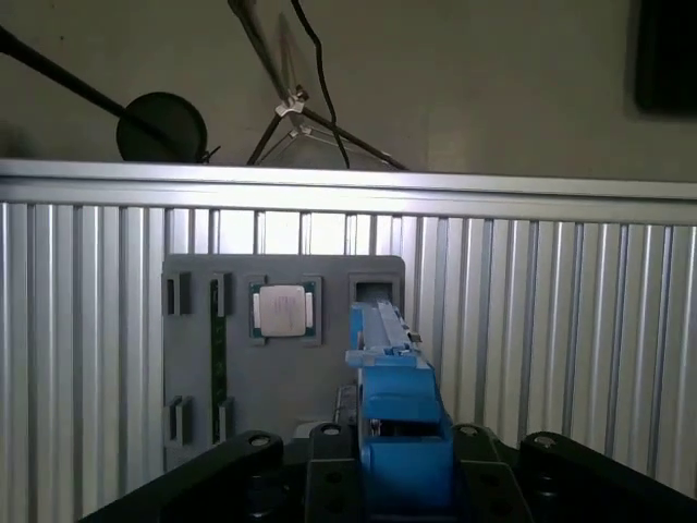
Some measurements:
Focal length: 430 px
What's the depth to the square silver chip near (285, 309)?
approx. 35.4 centimeters

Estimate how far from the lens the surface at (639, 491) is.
approx. 8.0 centimeters

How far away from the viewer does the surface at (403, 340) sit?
approx. 14.1 centimeters

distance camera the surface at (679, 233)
approx. 37.4 centimeters

